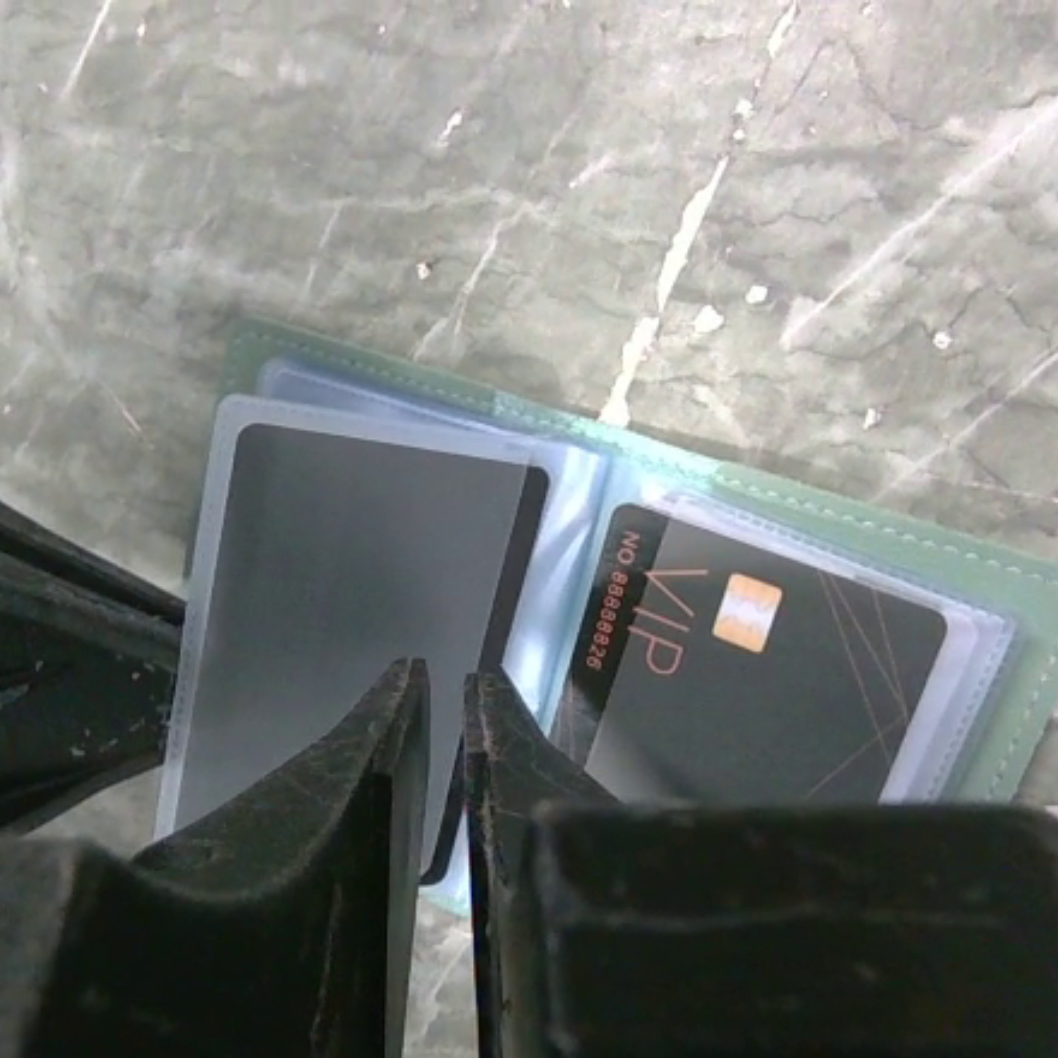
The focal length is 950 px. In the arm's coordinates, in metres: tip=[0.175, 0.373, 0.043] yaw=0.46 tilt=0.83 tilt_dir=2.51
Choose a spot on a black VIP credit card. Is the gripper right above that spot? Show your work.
Black VIP credit card: pixel (744, 674)
Going straight down, the gripper lands at: (523, 644)
Error right in the picture ≈ 0.040 m
Error up in the picture ≈ 0.000 m
Picture right, in the arm's axes = (cos(yaw), sin(yaw)) = (cos(0.46), sin(0.46)) = (0.896, 0.444)
Picture up, in the arm's axes = (-sin(yaw), cos(yaw)) = (-0.444, 0.896)
Move = error right * picture right + error up * picture up = 0.040 * (0.896, 0.444) + 0.000 * (-0.444, 0.896) = (0.036, 0.018) m
Target = tip + move = (0.175, 0.373) + (0.036, 0.018) = (0.211, 0.391) m
Length of the move = sqrt(0.036^2 + 0.018^2) = 0.040 m
Lined up (within 0.02 m)? 0.040 >= 0.02, so no
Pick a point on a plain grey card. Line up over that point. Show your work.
Plain grey card: pixel (354, 535)
Going straight down, the gripper lands at: (523, 644)
Error right in the picture ≈ -0.018 m
Error up in the picture ≈ 0.021 m
Picture right, in the arm's axes = (cos(yaw), sin(yaw)) = (cos(0.46), sin(0.46)) = (0.896, 0.444)
Picture up, in the arm's axes = (-sin(yaw), cos(yaw)) = (-0.444, 0.896)
Move = error right * picture right + error up * picture up = -0.018 * (0.896, 0.444) + 0.021 * (-0.444, 0.896) = (-0.025, 0.011) m
Target = tip + move = (0.175, 0.373) + (-0.025, 0.011) = (0.150, 0.384) m
Length of the move = sqrt((-0.025)^2 + 0.011^2) = 0.027 m
Lined up before the move (within 0.02 m)? 0.027 >= 0.02, so no
